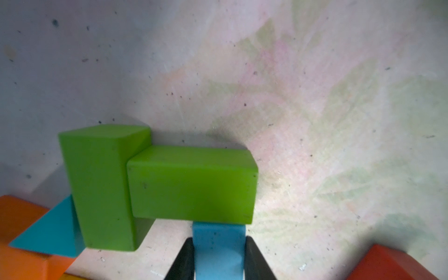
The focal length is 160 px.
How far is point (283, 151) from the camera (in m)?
0.09
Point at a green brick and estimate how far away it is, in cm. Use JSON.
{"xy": [98, 149], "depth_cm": 6.8}
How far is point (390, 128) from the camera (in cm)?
8.8
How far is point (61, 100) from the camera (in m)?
0.09
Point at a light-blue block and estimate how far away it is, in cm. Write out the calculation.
Position in the image: (53, 236)
Edge pixels: (39, 219), (70, 257)
Size in the image = √((70 - 39)² + (257 - 219)²) = 49 px
Actual size ≈ 2.5 cm
Depth = focal length · actual size / size in the image = 160 · 2.5 / 49 = 8.2 cm
